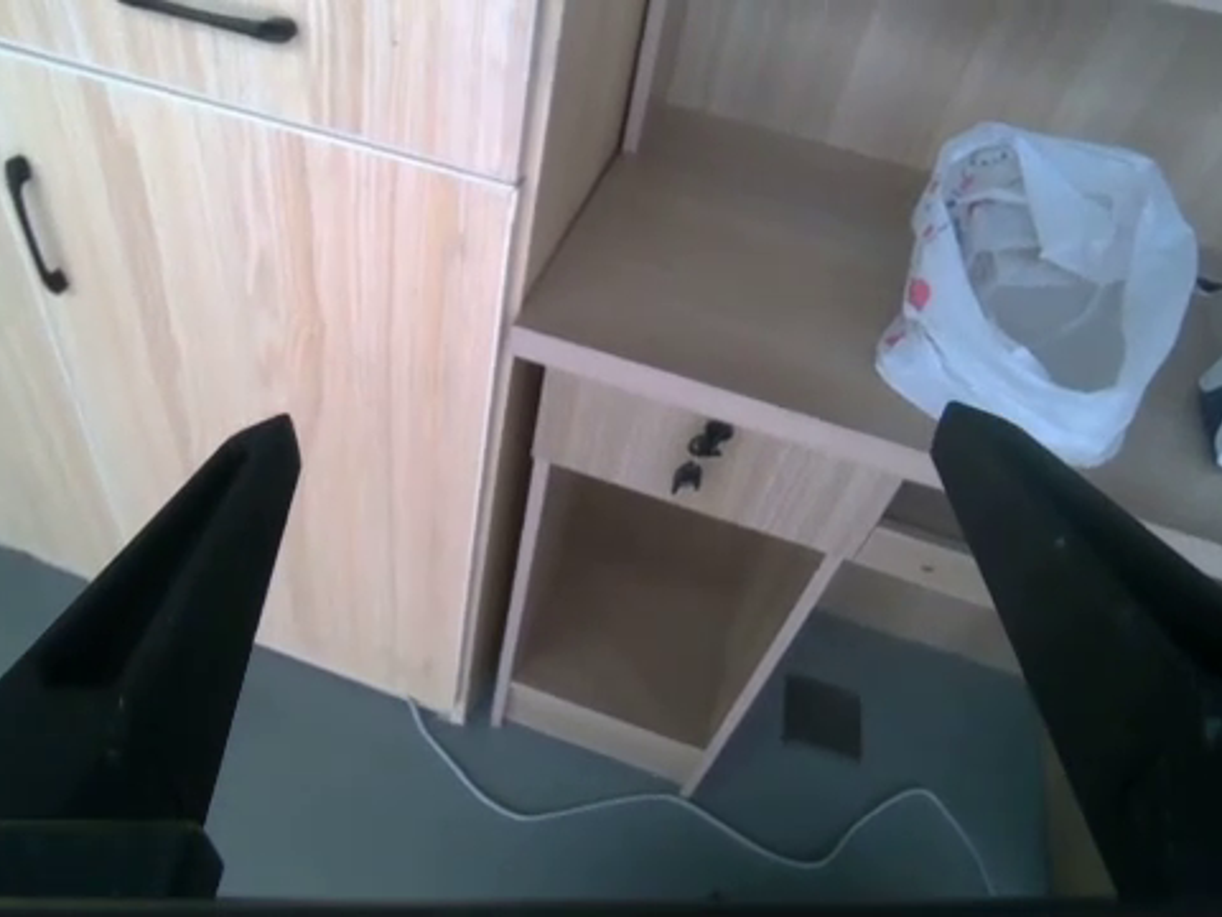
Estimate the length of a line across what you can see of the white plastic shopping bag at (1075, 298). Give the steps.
Physical size ≈ 18.9 cm
Opposite edges: (915, 244), (1177, 333)
Apparent size = sqrt((1177 - 915)^2 + (333 - 244)^2) = 277 px
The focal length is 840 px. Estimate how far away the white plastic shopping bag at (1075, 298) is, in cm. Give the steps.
Depth = focal length * physical size / apparent size = 840 * 18.9 / 277 = 57.3 cm
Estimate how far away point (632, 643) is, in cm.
104.6
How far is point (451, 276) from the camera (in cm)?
58.2
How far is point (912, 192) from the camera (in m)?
0.789
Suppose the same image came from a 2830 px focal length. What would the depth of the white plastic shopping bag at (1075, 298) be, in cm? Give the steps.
Depth = focal length * physical size / apparent size = 2830 * 18.9 / 277 = 193.1 cm
